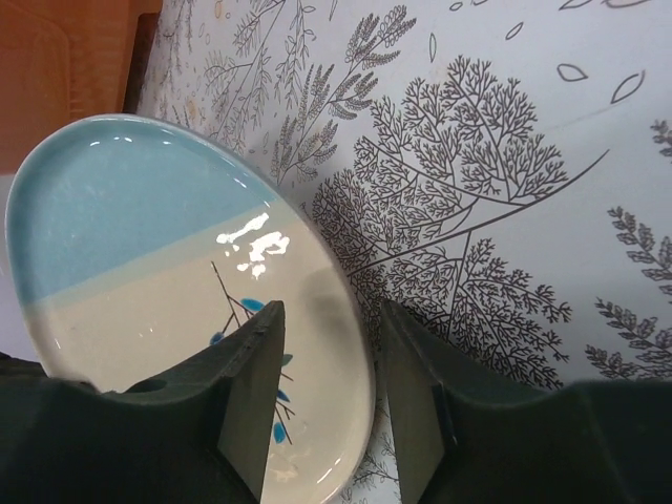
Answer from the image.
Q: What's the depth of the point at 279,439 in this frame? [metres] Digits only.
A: 0.192
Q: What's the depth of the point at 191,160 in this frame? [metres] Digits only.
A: 0.158
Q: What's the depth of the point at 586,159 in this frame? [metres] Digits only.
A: 0.090
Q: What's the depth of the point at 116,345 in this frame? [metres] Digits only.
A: 0.223
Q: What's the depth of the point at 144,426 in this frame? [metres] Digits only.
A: 0.046
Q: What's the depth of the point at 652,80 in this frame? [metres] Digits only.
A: 0.078
